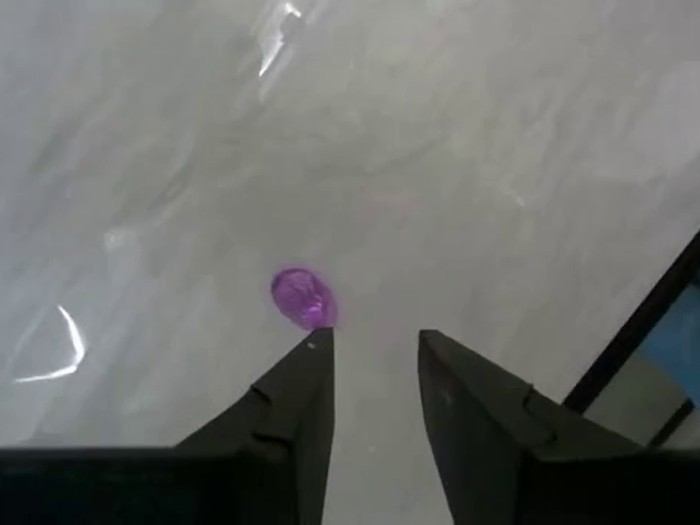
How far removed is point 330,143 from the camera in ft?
0.416

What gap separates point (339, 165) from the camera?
12.9cm

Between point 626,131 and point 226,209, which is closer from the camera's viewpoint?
point 226,209

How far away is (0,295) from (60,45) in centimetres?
6.2

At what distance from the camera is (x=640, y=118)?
0.155 metres

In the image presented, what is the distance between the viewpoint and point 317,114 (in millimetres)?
123

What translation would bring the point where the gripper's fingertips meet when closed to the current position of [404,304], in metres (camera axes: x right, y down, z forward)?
(0.011, -0.007, 0.043)

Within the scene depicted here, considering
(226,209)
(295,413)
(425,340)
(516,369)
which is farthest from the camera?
(516,369)

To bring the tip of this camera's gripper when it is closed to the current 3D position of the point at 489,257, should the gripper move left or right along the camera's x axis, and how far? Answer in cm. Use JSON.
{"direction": "right", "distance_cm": 3.9}

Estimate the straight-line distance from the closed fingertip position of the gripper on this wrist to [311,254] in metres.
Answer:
0.039

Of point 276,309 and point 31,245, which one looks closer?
point 31,245

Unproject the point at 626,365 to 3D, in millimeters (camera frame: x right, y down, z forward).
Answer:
(116, 43, 200)

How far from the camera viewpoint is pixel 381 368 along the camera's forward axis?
159 mm

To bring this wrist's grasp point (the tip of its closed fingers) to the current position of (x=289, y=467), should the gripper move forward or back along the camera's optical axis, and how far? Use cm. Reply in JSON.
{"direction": "back", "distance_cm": 5.5}

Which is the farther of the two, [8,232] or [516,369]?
[516,369]

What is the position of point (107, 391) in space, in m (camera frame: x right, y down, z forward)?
(-0.070, 0.037, 0.132)

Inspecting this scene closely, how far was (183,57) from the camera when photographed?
10.9 centimetres

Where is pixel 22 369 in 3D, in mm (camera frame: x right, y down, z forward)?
(-88, 29, 122)

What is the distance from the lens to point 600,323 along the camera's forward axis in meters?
0.183

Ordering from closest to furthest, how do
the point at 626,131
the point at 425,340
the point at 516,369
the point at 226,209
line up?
1. the point at 425,340
2. the point at 226,209
3. the point at 626,131
4. the point at 516,369

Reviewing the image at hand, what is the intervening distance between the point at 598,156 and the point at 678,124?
0.032 m

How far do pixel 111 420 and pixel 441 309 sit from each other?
0.107m

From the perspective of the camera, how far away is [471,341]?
0.167m

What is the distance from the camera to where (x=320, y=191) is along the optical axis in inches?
5.14

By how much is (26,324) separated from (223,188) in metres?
0.062

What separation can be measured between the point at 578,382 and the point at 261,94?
0.531ft
